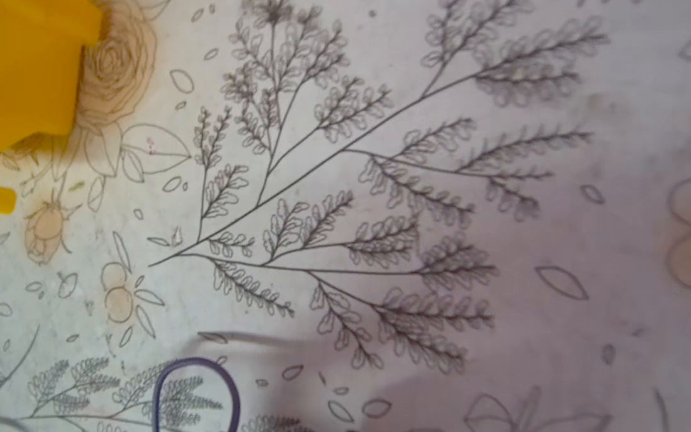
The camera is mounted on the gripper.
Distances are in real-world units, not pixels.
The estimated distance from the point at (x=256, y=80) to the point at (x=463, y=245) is 6.6 cm.
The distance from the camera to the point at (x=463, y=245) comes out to 10.0 cm.
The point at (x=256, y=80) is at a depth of 11.4 cm.
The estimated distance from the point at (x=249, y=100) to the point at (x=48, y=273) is 8.6 cm.
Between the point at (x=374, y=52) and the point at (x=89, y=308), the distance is 10.9 cm.
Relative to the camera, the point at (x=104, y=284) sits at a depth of 12.2 cm.
